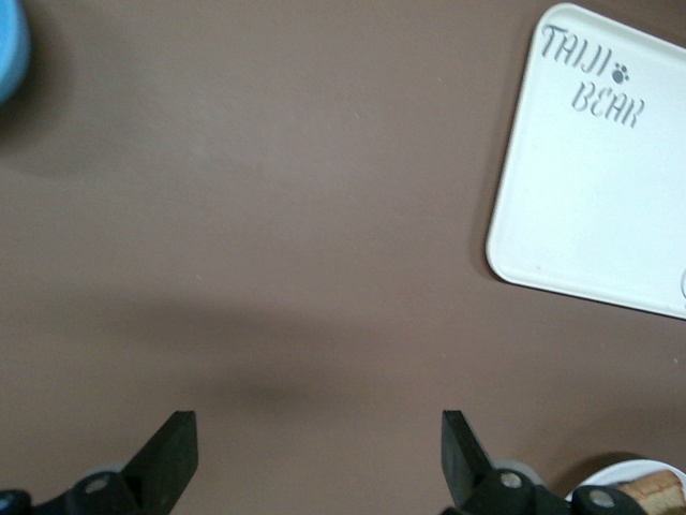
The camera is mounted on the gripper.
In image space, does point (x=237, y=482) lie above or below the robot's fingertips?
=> below
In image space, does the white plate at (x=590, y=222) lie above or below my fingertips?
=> above
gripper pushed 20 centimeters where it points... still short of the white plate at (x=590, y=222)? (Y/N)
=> Y
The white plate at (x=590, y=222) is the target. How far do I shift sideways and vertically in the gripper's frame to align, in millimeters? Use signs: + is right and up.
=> [257, 80]
